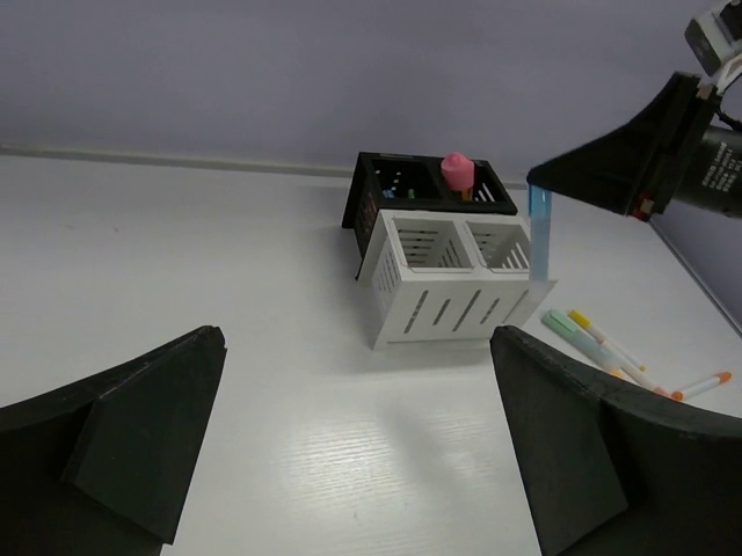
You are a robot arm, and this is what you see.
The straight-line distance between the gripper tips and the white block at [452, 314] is 37.5cm.
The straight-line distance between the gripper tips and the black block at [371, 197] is 42.4cm.
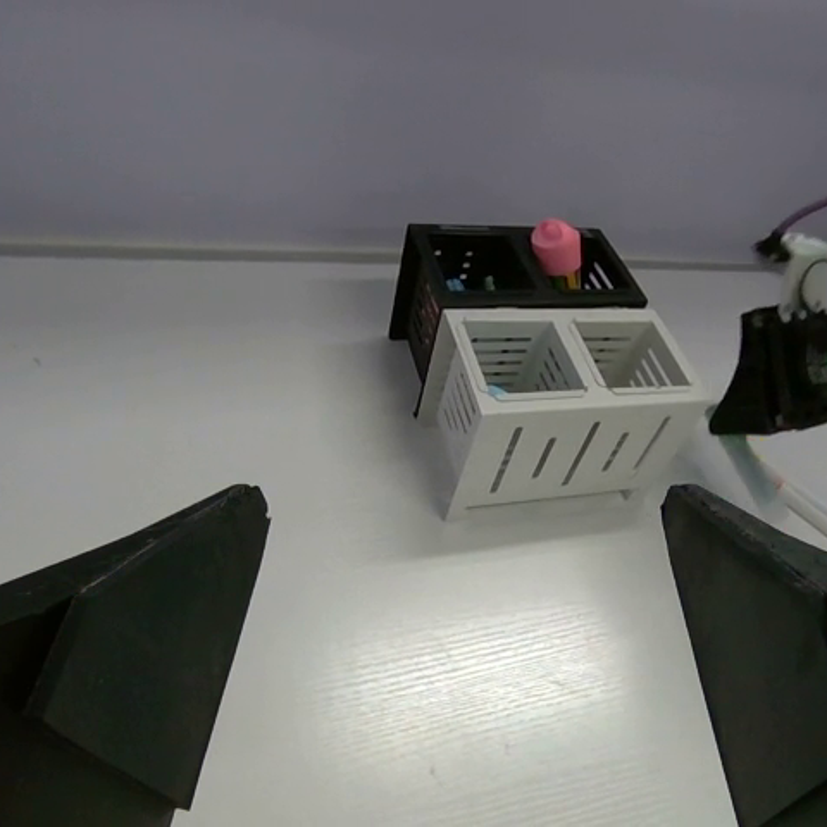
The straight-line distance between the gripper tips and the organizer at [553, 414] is 31.9cm.
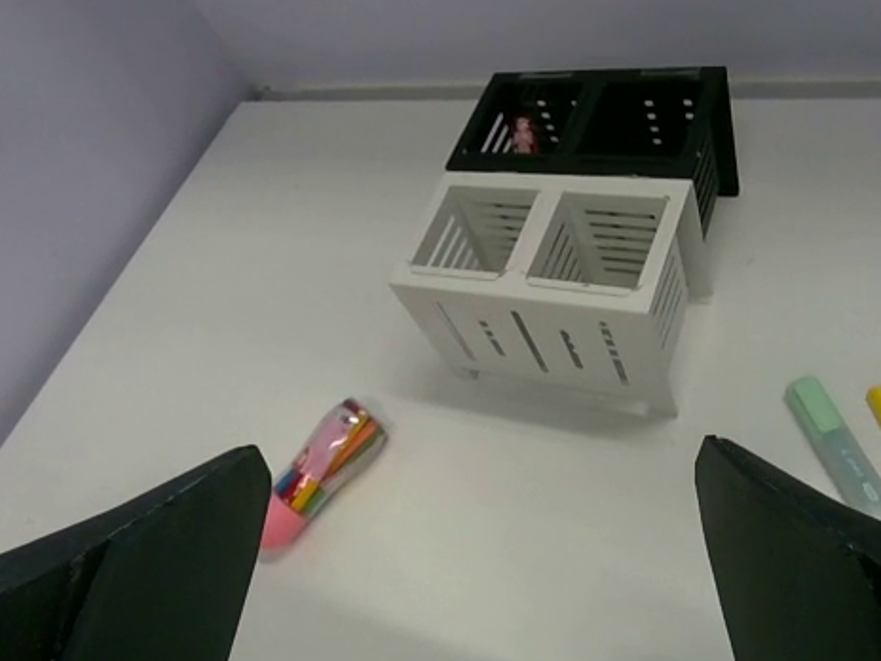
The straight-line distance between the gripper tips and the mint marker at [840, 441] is 40.0cm.
